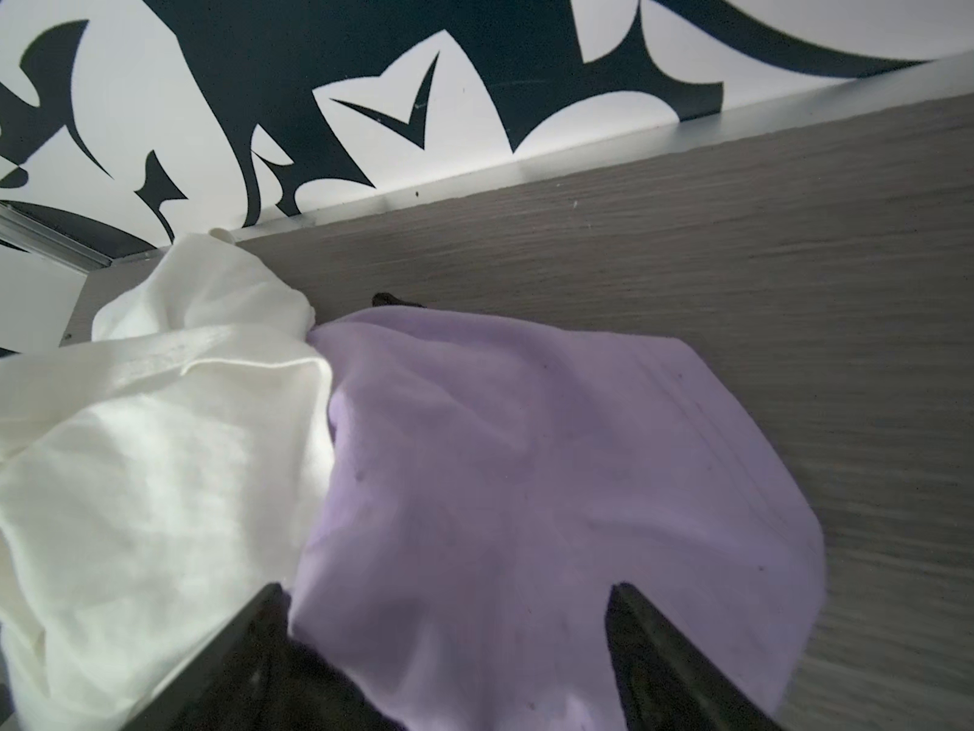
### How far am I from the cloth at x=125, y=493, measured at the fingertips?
11.5 cm

